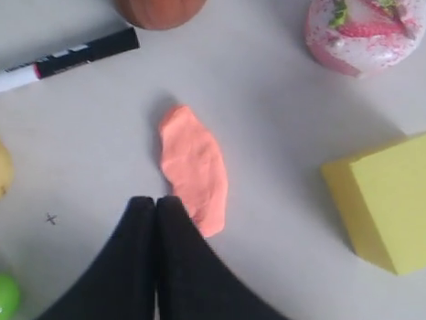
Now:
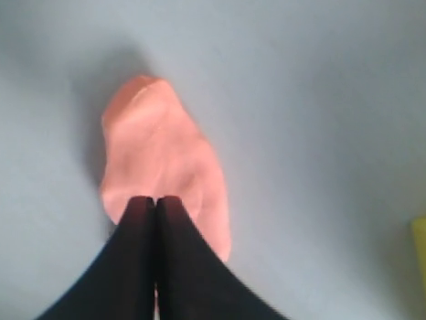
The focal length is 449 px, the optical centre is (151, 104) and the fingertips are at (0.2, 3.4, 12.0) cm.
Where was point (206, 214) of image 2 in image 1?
[213, 166]
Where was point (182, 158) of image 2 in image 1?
[198, 140]
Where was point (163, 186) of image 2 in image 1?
[191, 155]
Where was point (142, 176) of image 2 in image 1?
[180, 152]
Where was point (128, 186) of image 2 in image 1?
[174, 158]
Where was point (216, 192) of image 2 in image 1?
[217, 155]
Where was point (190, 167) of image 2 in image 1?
[203, 144]
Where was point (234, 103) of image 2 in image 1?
[221, 114]
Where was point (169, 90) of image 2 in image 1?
[188, 110]
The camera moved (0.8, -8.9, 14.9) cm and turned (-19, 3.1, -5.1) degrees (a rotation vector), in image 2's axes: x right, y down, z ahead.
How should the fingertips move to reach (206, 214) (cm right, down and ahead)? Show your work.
In image 1: (213, 166)
Lens distortion: small
Corrected for the turn = (213, 166) rotated by (19, -3.1, 5.1) degrees = (190, 20)
Shift in y = 20 - 214 = -194 px
Pixels from centre = 20 - 104 = -84 px
Depth = (focal length * move down - pixels from centre * move ahead) / shift = (449 * (-8.9) - (-84) * 14.9) / (-194) = (-3996.1 - (-1251.6)) / (-194) = -2744.5 / (-194) = 14.1 cm
Right of the camera = (x - centre x) * depth / focal length = (206 - 151) * 14.1 / 449 = 1.7 cm
Down from the camera = (y - centre y) * depth / focal length = (214 - 104) * 14.1 / 449 = 3.5 cm
Offset = (right, down, depth) - fingertips = (1.7, 3.5, 14.1) - (0.2, 3.4, 12.0) = (1.5, 0.1, 2.1) cm
Would closing now pinch that exact spot? no
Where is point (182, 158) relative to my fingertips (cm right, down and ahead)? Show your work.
In image 1: (198, 140)
Lens distortion: small
Corrected for the turn = (198, 140) rotated by (19, -3.1, 5.1) degrees = (178, -8)
Shift in y = -8 - 158 = -166 px
Pixels from centre = -8 - 104 = -112 px
Depth = (focal length * move down - pixels from centre * move ahead) / shift = (449 * (-8.9) - (-112) * 14.9) / (-166) = (-3996.1 - (-1668.8)) / (-166) = -2327.3 / (-166) = 14.0 cm
Right of the camera = (x - centre x) * depth / focal length = (182 - 151) * 14.0 / 449 = 1.0 cm
Down from the camera = (y - centre y) * depth / focal length = (158 - 104) * 14.0 / 449 = 1.7 cm
Offset = (right, down, depth) - fingertips = (1.0, 1.7, 14.0) - (0.2, 3.4, 12.0) = (0.8, -1.7, 2.0) cm
Would closing now pinch that exact spot? no
